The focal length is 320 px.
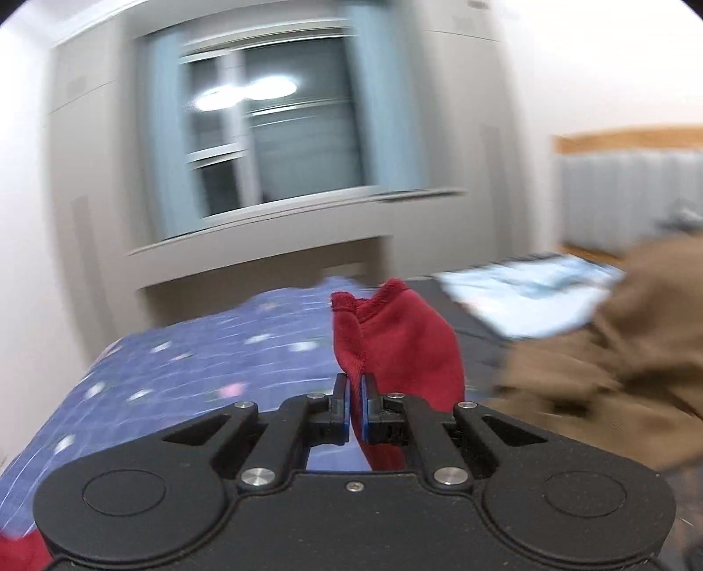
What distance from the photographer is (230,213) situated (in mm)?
1997

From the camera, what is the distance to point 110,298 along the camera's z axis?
1.392 meters

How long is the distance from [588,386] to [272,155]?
7.357 feet

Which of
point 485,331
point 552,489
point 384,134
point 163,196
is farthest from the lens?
point 384,134

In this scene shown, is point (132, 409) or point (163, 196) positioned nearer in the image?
point (132, 409)

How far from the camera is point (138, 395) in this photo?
0.594 metres

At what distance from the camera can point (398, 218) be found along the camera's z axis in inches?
63.83

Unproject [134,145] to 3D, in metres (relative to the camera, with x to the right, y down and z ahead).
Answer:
(-1.310, -0.924, 1.453)

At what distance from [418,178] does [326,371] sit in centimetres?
175.9

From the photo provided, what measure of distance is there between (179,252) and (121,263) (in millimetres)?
351

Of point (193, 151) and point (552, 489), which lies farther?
point (193, 151)

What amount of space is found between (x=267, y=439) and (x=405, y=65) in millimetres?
2407

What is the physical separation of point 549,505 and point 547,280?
964 mm

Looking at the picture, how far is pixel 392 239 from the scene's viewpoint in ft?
5.384

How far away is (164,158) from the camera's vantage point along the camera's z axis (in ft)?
5.397

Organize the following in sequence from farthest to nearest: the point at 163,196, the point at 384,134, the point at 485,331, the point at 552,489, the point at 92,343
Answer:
the point at 384,134, the point at 163,196, the point at 92,343, the point at 485,331, the point at 552,489

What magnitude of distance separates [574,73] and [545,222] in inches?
36.44

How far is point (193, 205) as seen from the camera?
69.65 inches

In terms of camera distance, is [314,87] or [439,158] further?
[314,87]

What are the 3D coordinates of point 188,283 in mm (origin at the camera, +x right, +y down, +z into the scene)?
(-894, -96, 1594)

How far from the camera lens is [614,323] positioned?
463 mm

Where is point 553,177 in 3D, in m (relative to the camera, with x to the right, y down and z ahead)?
(1.121, -0.704, 1.521)

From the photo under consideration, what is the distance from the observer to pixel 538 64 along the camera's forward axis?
1.250 metres
